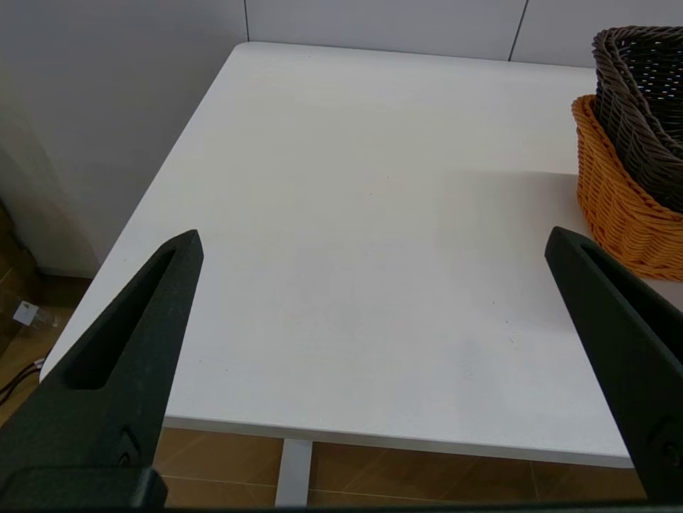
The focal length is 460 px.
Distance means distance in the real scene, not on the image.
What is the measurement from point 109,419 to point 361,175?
1.377ft

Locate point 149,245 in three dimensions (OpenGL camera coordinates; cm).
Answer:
(-15.9, 0.9, -38.4)

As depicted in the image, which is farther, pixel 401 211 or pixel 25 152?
pixel 25 152

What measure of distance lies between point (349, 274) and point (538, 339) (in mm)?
153

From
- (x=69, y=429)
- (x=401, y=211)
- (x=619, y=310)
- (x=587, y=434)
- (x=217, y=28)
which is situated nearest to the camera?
(x=69, y=429)

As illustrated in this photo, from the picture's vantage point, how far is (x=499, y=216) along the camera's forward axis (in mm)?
437

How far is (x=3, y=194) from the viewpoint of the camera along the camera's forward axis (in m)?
0.991

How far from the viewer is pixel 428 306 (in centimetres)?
35.6

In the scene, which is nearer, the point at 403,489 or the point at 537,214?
the point at 537,214

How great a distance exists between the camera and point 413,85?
61.7 cm

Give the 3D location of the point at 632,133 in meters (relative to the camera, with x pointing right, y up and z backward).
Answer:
(0.224, 0.094, -0.348)

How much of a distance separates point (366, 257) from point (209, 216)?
0.479 feet

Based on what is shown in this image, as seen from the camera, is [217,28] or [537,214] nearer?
[537,214]

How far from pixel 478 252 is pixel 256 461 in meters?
0.729

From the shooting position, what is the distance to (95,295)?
0.341 metres

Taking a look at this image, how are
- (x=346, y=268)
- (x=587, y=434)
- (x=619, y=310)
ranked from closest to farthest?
(x=619, y=310), (x=587, y=434), (x=346, y=268)

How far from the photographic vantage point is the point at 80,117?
80.7 cm

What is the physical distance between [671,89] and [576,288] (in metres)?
0.483

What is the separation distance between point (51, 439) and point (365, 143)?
477 millimetres

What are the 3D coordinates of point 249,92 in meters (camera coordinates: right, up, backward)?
(-0.115, 0.206, -0.579)

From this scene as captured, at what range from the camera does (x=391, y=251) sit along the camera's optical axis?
1.299ft

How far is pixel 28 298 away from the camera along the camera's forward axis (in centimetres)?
114.3

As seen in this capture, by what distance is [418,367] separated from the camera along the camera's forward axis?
319 mm
